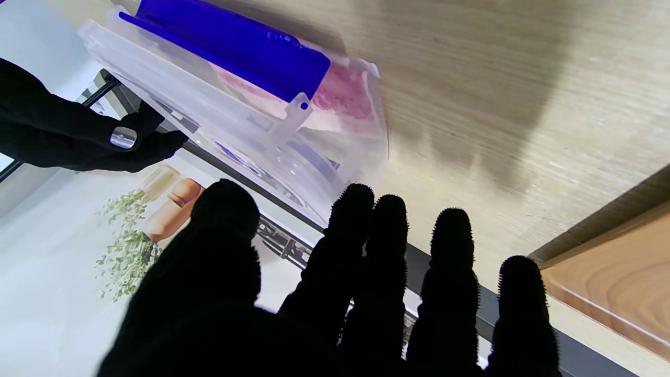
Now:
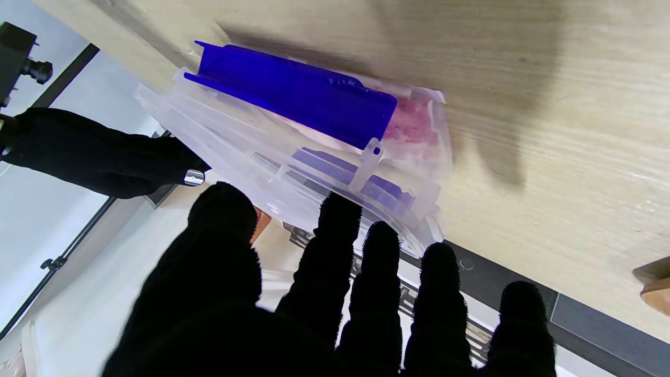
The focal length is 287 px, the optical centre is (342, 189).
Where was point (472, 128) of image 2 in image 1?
[400, 106]
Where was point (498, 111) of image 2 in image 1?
[420, 91]
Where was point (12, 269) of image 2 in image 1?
out of view
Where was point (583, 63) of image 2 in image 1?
[480, 47]
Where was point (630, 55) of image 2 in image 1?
[512, 42]
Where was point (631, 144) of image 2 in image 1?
[517, 129]
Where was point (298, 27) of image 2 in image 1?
out of view
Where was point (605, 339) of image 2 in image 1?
hidden
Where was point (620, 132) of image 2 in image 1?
[509, 116]
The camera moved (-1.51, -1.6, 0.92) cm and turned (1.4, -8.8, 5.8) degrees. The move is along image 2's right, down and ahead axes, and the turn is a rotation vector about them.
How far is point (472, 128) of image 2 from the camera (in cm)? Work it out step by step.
Same point in image 1: (400, 106)
Lens distortion: small
Without the rotation = (400, 106) rotated by (-1.4, 8.8, -5.8) degrees = (438, 102)
Shift in x = 438 - 472 = -34 px
Pixels from centre = 438 - 342 = 96 px
Depth = (focal length * move right - pixels from centre * move ahead) / shift = (287 * (-1.51) - 96 * 0.92) / (-34) = (-433.37 - 88.32) / (-34) = -521.69 / (-34) = 15.3 cm
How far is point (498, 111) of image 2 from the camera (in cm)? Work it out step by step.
Same point in image 1: (420, 91)
Lens distortion: small
Without the rotation = (420, 91) rotated by (-1.4, 8.8, -5.8) degrees = (458, 84)
Shift in x = 458 - 498 = -40 px
Pixels from centre = 458 - 342 = 116 px
Depth = (focal length * move right - pixels from centre * move ahead) / shift = (287 * (-1.51) - 116 * 0.92) / (-40) = (-433.37 - 106.72) / (-40) = -540.09 / (-40) = 13.5 cm
